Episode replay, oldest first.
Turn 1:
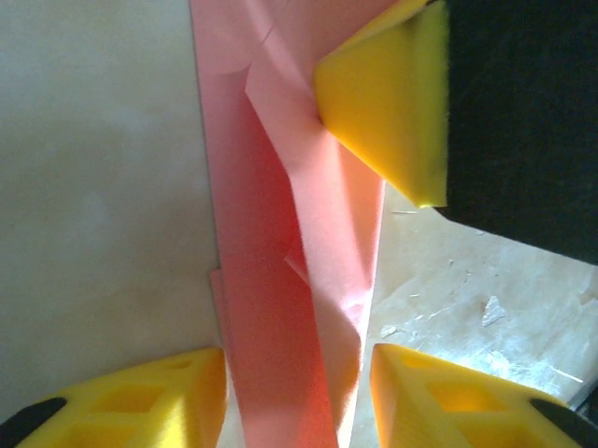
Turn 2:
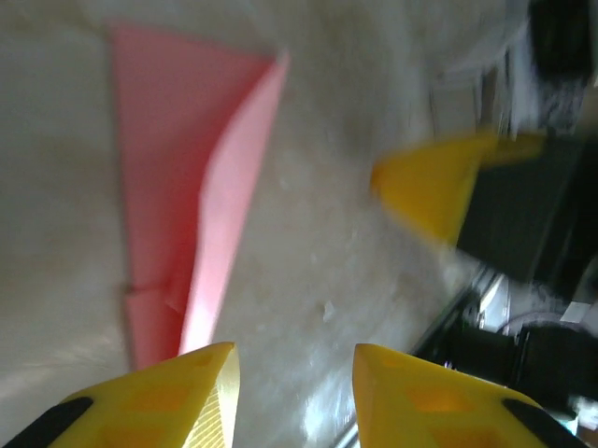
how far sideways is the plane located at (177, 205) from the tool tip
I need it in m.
0.051m left
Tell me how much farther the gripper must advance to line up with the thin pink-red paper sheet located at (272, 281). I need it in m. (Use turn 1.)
~0.010m
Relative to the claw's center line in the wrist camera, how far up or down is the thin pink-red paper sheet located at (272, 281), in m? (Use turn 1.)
0.018m up
